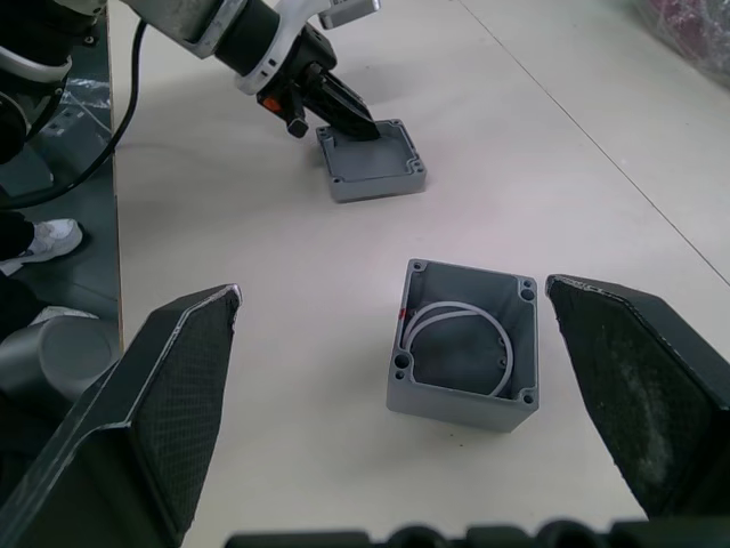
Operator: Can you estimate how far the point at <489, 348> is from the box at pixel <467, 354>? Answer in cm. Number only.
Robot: 1.3
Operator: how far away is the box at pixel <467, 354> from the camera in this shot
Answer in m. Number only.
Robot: 0.250
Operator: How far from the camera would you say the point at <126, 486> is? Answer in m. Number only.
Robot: 0.061
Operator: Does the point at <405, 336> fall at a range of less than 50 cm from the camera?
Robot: yes
